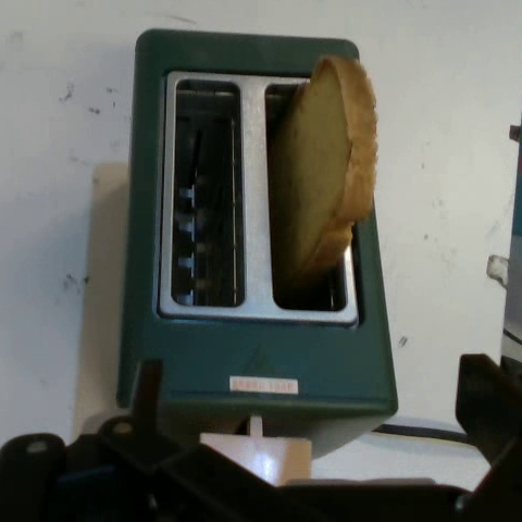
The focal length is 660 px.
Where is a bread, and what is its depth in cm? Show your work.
Pixel: (330, 163)
Edges: (322, 58), (322, 280)
Size in pixels = 280 - 58 = 222 px
True size ≈ 10.9 cm
Depth = focal length · true size / size in pixels = 660 · 10.9 / 222 = 32.4 cm
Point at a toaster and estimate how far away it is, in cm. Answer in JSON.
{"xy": [168, 218], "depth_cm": 31.4}
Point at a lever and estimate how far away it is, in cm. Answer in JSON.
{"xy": [260, 455], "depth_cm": 29.1}
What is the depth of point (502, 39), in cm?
59.8
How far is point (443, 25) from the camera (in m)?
0.600
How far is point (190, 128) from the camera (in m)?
0.394
